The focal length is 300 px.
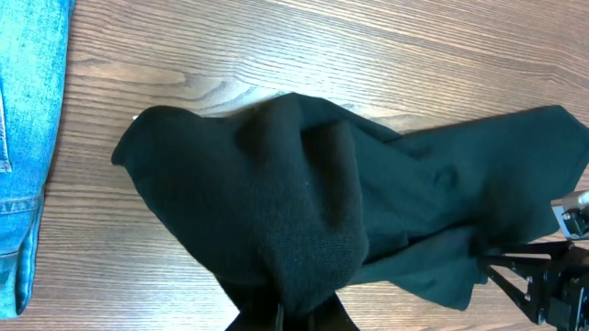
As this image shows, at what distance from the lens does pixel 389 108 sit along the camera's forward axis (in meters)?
0.360

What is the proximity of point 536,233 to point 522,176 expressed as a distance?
0.086 m

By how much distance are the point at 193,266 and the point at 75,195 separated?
135mm

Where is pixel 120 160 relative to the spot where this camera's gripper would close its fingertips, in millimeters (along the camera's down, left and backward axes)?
(-39, 162, -181)

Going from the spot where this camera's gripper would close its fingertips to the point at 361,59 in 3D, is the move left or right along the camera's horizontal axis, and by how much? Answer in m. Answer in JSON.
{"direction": "right", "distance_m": 0.077}

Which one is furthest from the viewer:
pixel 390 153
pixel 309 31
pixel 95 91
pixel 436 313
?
pixel 436 313

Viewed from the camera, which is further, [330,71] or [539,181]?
[539,181]

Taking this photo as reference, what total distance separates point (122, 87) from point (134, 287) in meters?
0.203

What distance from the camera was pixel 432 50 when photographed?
367 millimetres

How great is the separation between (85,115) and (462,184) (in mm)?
438

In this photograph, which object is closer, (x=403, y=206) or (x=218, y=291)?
(x=218, y=291)

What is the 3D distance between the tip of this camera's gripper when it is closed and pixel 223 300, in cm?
27.7

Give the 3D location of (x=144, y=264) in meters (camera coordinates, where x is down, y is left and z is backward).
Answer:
(0.102, 0.156, -0.308)

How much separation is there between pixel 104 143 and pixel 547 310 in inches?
18.10

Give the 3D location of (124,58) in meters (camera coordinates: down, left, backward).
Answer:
(-0.103, 0.163, -0.284)

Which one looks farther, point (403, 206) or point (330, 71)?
point (403, 206)

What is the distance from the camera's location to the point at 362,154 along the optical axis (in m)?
0.341

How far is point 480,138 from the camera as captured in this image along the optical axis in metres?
0.393

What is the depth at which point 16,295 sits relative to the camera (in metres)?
0.269

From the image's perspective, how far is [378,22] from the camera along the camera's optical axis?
1.133 feet

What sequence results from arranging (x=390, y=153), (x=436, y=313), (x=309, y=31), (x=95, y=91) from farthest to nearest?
1. (x=436, y=313)
2. (x=390, y=153)
3. (x=309, y=31)
4. (x=95, y=91)

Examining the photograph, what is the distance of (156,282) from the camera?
313 millimetres

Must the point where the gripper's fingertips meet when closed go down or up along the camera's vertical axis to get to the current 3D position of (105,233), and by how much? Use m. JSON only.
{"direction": "down", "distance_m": 0.033}

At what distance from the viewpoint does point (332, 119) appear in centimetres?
33.5

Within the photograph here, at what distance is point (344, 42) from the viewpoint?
0.337 metres

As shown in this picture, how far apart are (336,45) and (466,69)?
0.592ft

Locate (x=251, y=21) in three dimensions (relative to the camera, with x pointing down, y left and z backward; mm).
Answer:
(-151, 45, -309)
